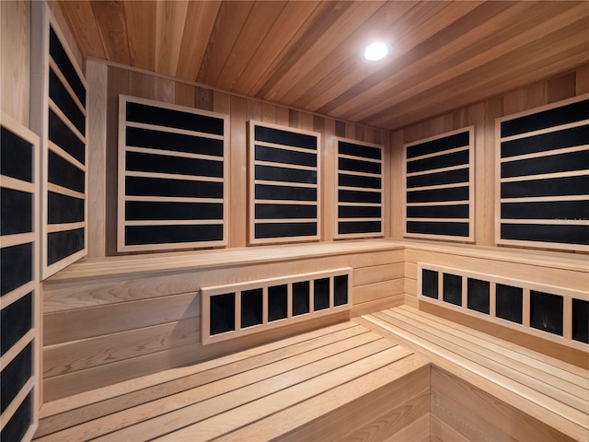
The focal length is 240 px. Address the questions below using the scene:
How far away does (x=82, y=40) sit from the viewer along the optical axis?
3.84ft

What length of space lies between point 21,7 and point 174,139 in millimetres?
761

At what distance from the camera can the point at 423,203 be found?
2.20 m

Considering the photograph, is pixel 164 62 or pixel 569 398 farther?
pixel 164 62

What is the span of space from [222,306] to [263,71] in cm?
135

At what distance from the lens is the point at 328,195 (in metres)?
2.09

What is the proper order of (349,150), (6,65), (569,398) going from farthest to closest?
(349,150) > (569,398) > (6,65)

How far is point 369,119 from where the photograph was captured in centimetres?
217

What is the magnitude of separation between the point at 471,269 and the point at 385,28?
1.44m

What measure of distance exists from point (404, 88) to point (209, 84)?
4.27ft

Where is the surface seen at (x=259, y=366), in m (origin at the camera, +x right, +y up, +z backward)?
(-0.16, -0.70, -1.16)

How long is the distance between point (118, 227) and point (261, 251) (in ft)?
2.72

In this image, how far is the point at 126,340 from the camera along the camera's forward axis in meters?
1.02

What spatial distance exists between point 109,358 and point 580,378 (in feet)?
6.68

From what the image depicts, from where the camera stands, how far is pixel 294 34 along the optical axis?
1.14 m

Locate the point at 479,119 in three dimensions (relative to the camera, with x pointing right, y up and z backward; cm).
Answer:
(139, 76, -181)

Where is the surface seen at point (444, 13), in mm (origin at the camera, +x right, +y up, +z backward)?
(632, 877, -1022)

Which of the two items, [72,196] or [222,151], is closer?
[72,196]

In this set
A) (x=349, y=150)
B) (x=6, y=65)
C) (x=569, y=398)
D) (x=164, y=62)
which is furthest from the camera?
(x=349, y=150)

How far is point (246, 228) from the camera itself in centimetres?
175

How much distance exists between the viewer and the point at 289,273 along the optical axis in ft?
4.62

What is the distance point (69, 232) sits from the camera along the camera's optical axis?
1.06 metres

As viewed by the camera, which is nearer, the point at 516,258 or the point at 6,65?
the point at 6,65
